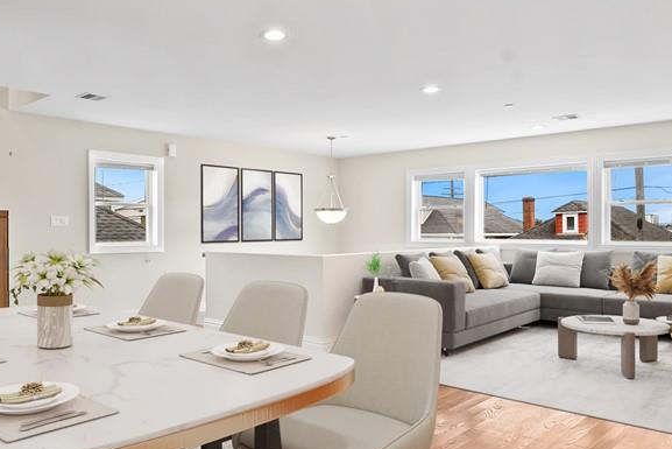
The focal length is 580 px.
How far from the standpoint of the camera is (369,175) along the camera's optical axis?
9.49 meters

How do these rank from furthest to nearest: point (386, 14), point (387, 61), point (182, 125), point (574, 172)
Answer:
point (574, 172)
point (182, 125)
point (387, 61)
point (386, 14)

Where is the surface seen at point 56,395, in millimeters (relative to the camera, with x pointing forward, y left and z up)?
(1283, 656, -401)

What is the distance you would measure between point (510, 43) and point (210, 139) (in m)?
4.55

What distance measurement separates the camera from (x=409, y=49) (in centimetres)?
404

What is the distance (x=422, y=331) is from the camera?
207 cm

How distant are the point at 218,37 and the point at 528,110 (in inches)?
141

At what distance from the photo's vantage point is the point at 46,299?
1913 mm

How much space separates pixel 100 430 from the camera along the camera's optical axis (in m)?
1.14

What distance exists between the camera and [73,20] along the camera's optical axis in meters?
3.27

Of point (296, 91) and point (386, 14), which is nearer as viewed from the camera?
point (386, 14)

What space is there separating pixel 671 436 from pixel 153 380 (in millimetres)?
3161

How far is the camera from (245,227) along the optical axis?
817cm

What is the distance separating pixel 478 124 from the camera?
6.82 metres

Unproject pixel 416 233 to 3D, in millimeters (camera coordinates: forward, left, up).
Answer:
(9074, -1157, -152)

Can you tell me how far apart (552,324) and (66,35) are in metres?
5.99

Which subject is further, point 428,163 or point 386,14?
point 428,163

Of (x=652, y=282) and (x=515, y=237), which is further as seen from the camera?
(x=515, y=237)

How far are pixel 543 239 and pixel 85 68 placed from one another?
20.1 feet

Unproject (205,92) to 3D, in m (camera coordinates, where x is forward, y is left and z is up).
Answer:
(5.06, 1.16, 1.15)

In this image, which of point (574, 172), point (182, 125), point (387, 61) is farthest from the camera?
point (574, 172)

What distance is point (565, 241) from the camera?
312 inches

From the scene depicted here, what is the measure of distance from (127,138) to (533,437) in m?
5.31
